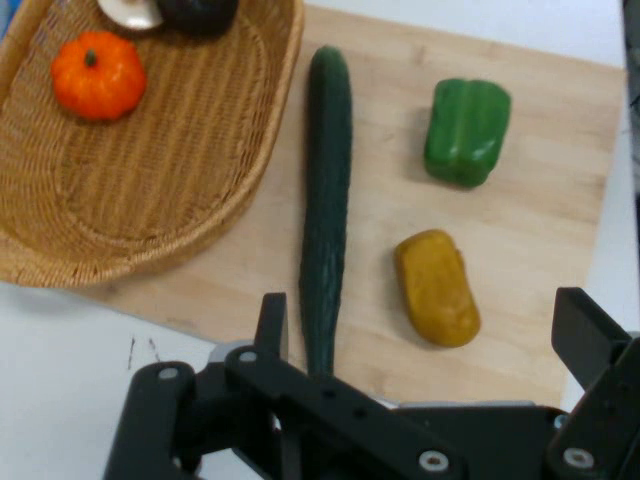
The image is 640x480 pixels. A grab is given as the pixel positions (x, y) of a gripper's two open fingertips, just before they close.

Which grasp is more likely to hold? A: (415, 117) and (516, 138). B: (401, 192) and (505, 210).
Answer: A

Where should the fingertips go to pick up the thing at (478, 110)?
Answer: [[415, 127], [515, 143]]

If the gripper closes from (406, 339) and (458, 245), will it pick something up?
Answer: Yes

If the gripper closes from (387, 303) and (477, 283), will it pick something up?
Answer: Yes

